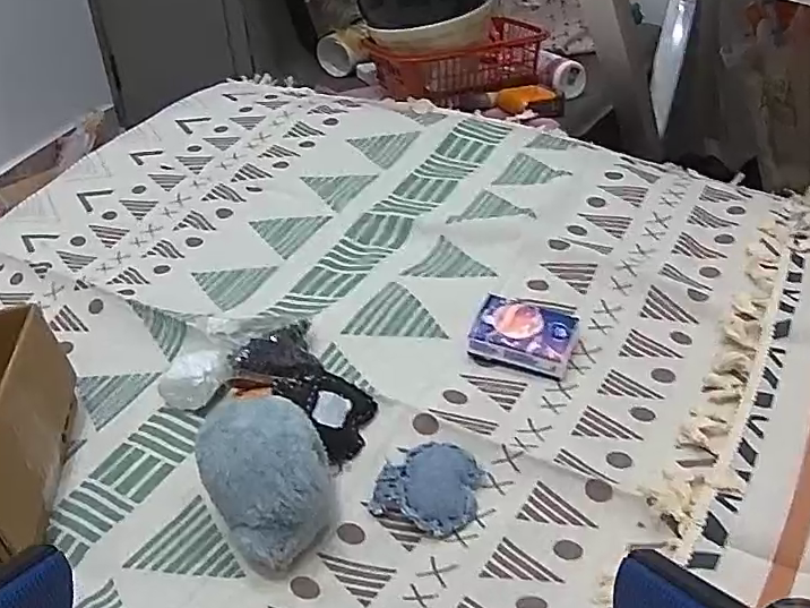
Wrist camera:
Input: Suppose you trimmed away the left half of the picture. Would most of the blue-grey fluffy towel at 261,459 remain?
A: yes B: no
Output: B
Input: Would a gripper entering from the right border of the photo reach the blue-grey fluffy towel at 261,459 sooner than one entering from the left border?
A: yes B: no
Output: B
